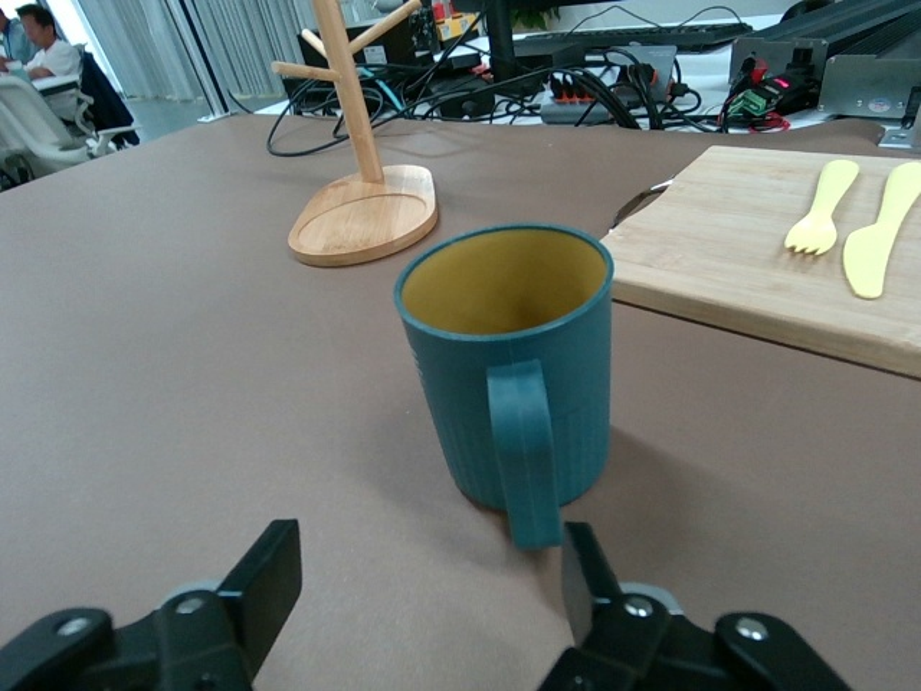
If the handle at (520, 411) and the cup were moved into a crowded drawer, which would need the smaller clear patch, the cup or the handle?
The handle
If you resized a life-size image of the handle to match the actual dimensions of the cup, would you be enlarging it?
Yes
